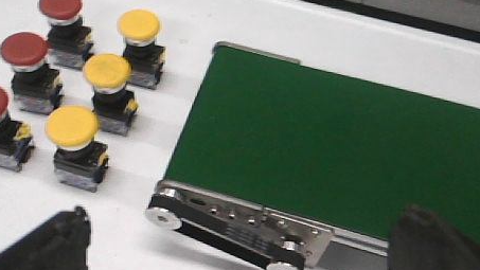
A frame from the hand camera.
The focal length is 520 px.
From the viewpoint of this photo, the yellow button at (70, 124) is 15 inches away.
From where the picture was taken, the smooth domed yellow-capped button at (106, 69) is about 17 inches away.
